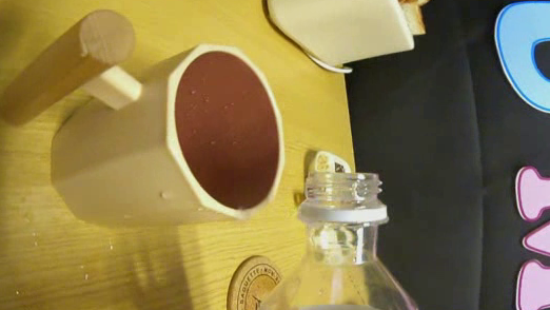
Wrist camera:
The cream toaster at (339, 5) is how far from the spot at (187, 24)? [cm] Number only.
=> 19.6
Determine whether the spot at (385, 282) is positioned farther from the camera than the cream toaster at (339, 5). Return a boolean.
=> False
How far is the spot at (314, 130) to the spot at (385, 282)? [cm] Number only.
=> 39.8
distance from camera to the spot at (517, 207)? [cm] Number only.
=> 52.5
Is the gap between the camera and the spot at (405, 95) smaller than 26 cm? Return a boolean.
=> False
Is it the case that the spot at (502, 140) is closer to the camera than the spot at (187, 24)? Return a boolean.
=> False
